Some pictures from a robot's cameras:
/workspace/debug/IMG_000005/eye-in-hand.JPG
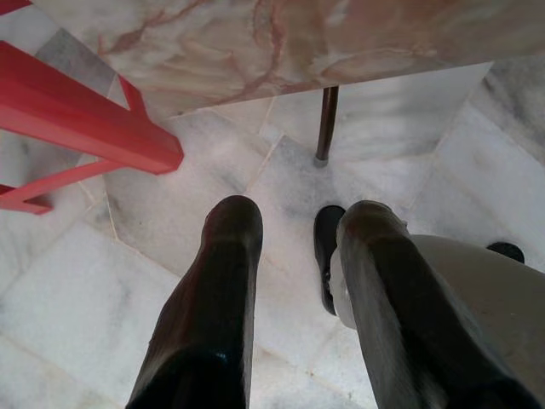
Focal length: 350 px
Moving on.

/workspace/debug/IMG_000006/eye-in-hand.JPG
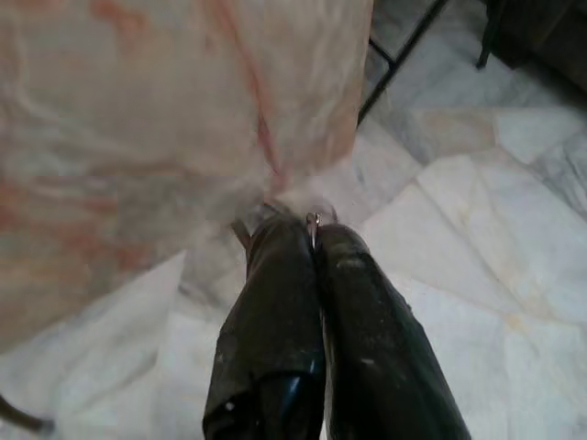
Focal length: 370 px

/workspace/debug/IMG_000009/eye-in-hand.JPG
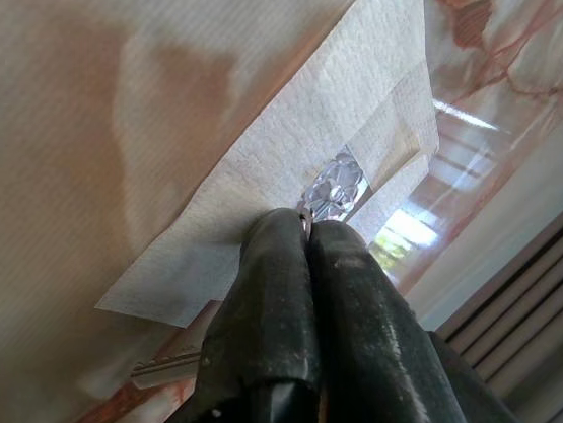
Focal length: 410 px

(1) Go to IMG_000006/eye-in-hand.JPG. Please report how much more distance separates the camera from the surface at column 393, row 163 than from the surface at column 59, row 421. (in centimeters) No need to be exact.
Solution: 19 cm
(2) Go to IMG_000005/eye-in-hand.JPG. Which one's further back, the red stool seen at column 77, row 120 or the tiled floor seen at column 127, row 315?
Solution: The tiled floor
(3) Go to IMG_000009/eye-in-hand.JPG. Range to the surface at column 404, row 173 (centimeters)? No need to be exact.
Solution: 16 cm
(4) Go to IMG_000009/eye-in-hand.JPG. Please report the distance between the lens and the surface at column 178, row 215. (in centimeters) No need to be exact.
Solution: 9 cm
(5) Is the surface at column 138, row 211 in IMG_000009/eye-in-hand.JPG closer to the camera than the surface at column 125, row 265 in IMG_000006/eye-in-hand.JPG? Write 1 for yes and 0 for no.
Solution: 1
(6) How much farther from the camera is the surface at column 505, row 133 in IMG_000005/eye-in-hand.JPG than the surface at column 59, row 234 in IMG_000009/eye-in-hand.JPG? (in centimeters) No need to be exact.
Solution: 55 cm
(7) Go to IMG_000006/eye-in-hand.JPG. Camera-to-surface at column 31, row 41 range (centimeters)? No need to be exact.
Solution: 23 cm
